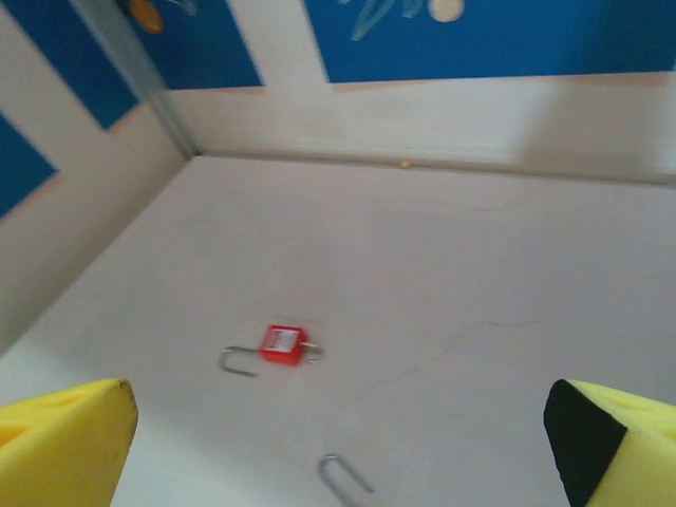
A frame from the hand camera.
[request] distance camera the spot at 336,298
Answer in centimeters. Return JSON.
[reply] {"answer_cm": 51.1}
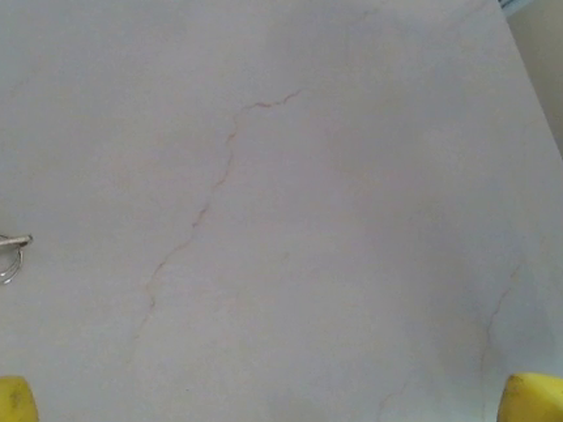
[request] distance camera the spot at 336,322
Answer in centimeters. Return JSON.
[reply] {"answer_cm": 32.6}
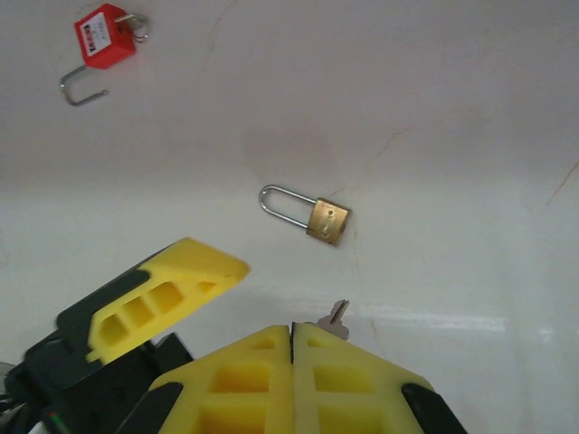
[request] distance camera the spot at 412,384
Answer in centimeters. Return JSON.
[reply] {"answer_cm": 6.3}
